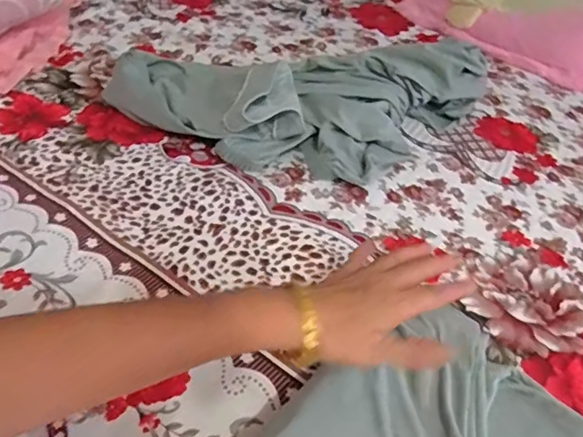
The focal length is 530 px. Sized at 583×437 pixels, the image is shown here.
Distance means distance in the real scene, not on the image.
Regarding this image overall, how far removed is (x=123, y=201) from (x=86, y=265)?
86mm

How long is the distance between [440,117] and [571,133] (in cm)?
18.2

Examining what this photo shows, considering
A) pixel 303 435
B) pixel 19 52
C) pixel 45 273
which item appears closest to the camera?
pixel 303 435

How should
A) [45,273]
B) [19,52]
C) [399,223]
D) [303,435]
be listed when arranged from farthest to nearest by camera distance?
[19,52], [399,223], [45,273], [303,435]

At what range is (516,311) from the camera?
50.4 centimetres

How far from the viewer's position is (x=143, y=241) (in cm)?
51.3

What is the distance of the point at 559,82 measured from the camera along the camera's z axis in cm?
80.1

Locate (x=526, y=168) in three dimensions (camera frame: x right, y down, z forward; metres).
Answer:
(0.291, -0.062, 0.654)

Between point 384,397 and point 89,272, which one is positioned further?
point 89,272

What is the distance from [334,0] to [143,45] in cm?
36.4

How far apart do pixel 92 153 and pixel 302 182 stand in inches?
9.39

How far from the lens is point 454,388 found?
1.344 ft

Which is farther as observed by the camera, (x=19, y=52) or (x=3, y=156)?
(x=19, y=52)

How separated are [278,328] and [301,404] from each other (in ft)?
0.242

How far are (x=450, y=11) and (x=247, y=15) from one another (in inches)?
13.37

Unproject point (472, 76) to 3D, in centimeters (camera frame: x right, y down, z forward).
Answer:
(23.1, -18.0, 67.0)

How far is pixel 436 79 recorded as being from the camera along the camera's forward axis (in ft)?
2.188

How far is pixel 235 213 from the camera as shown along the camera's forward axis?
54.9cm

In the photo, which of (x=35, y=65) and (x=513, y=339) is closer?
(x=513, y=339)

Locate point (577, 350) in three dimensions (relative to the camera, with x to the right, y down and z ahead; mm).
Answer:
(259, 120, 477)

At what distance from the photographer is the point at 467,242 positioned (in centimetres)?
56.2

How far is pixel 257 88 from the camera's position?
0.615m

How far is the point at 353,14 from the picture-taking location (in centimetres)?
90.3
